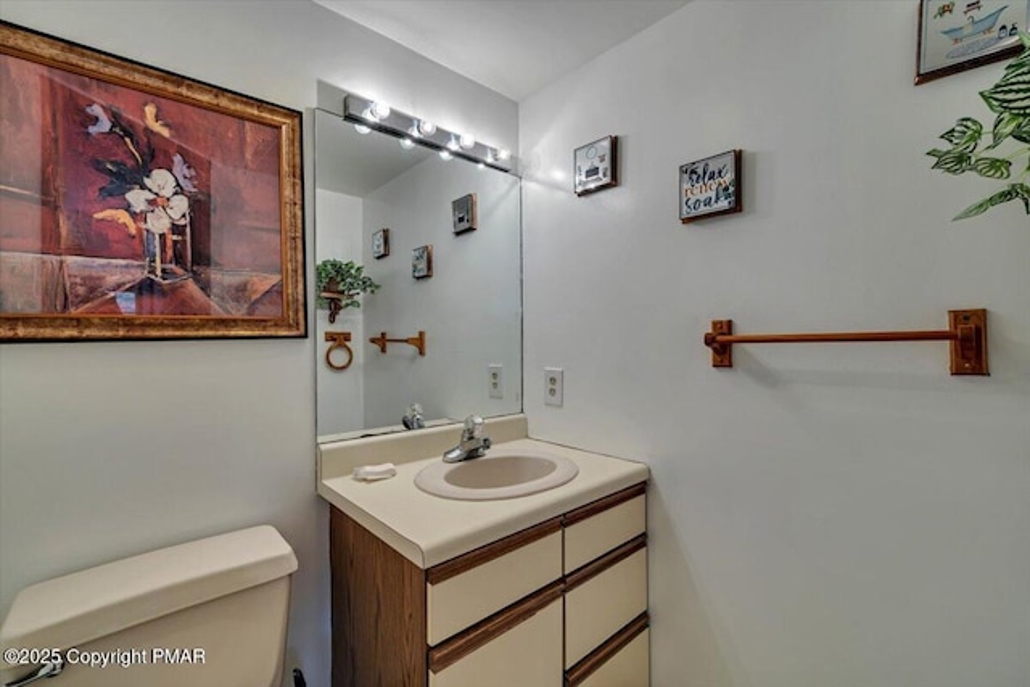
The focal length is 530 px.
The large wall mirror at pixel 409,300 less wide than 1m? Reply YES or NO. -> YES
How wide must the gripper open to fit around the square framed photo at pixel 710,187? -> 0.18m
Work out how far the vanity light fixture at pixel 422,132 is from the camera's viewpoint. -> 1.52m
What is the distance between the camera and the white sink basin at pixel 496,477? -> 1.53m
